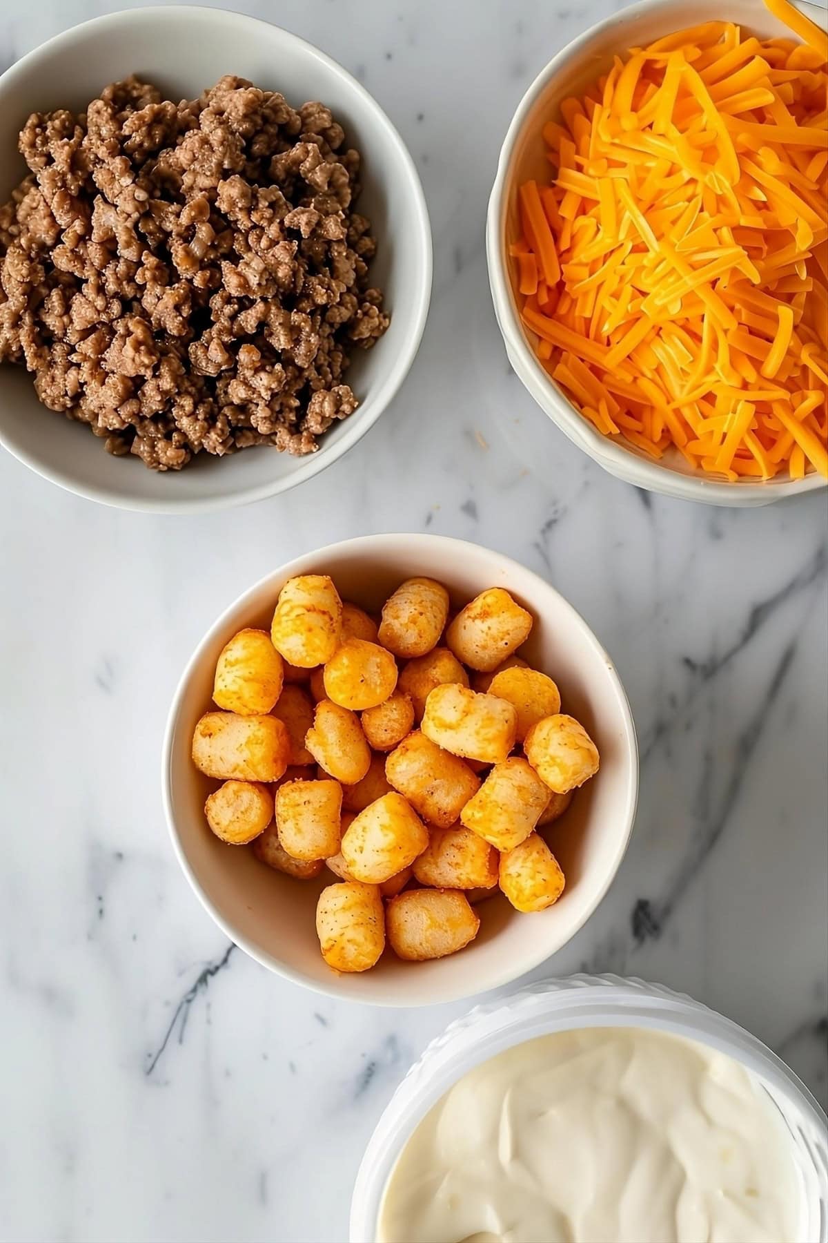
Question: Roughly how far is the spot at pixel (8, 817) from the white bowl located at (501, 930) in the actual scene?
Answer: About 7.3 inches.

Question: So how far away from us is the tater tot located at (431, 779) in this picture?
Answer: About 20.4 inches.

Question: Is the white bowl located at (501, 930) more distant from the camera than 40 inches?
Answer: No.

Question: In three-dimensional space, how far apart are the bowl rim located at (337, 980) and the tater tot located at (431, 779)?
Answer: About 2.7 inches.

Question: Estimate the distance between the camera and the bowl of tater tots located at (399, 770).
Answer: About 20.5 inches.

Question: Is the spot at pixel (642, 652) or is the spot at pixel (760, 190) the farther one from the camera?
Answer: The spot at pixel (642, 652).

